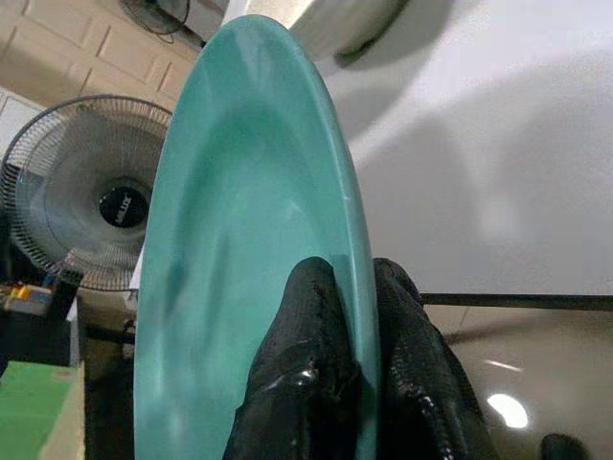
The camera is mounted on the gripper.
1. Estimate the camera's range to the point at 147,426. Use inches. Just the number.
7.9
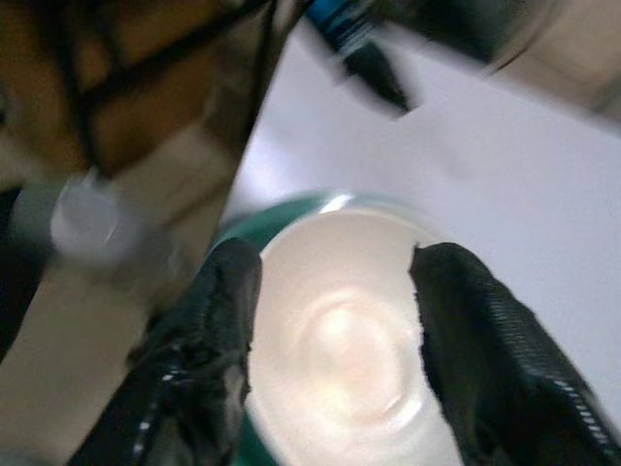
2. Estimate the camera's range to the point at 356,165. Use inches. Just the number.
14.3
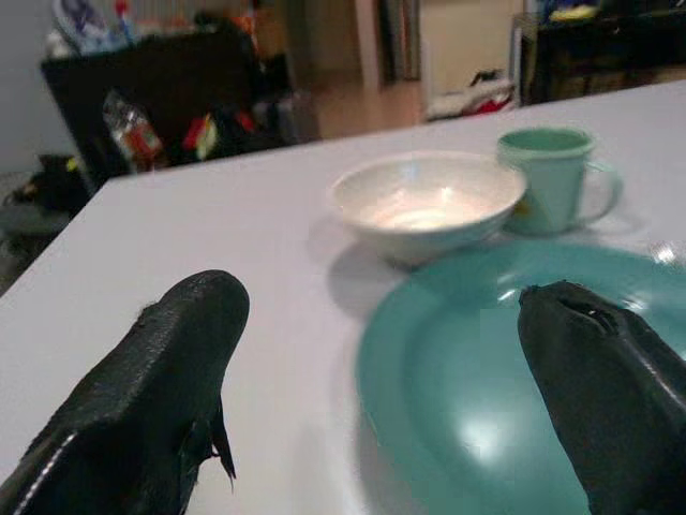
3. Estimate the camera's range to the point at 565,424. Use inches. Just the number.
3.2
